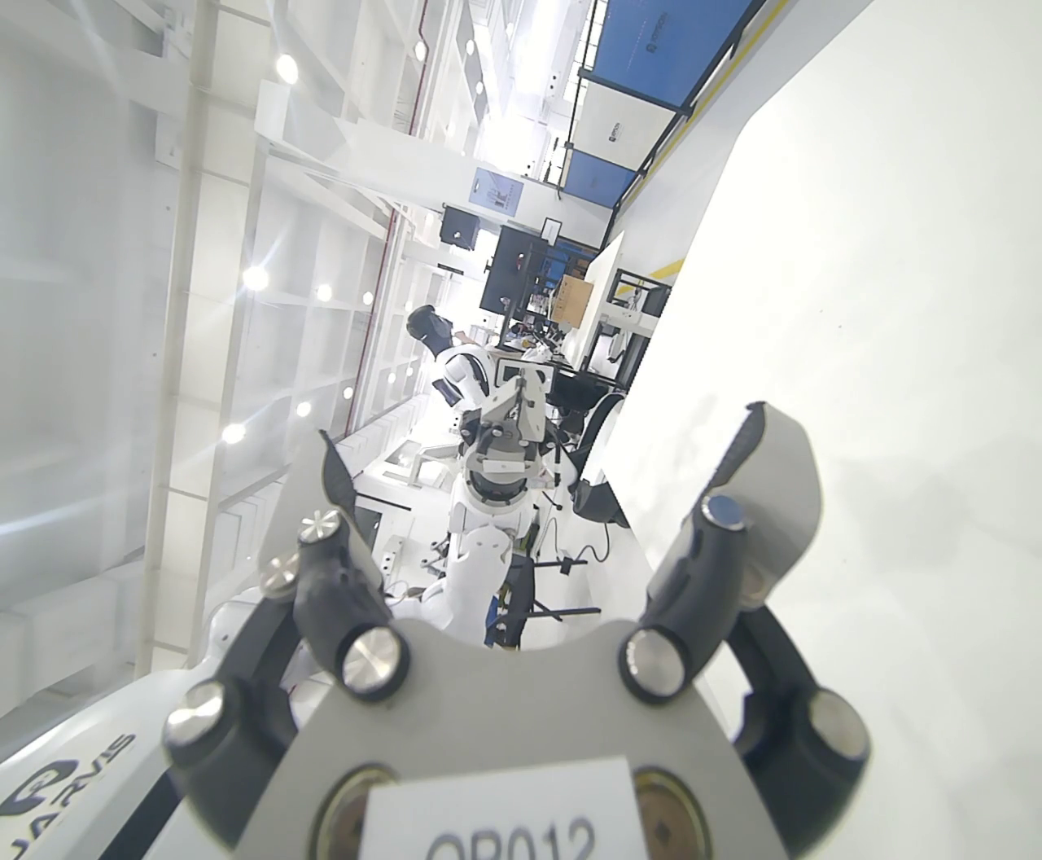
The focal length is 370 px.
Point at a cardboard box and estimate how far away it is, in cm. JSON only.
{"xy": [573, 294], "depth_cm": 176.7}
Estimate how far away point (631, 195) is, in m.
4.45
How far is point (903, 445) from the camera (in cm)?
19.8
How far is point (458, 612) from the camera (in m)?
0.50
